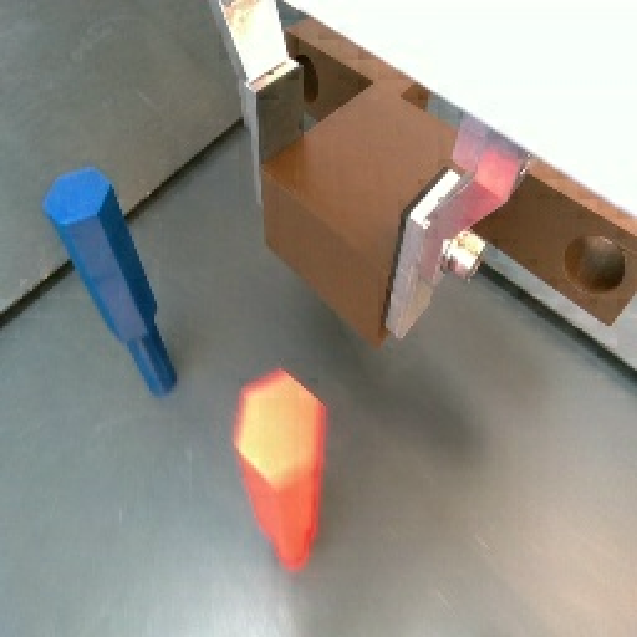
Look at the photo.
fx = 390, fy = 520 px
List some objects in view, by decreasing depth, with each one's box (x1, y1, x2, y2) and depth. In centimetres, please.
blue hexagonal peg: [42, 167, 177, 396], 13.0 cm
red hexagonal peg: [234, 371, 326, 570], 9.6 cm

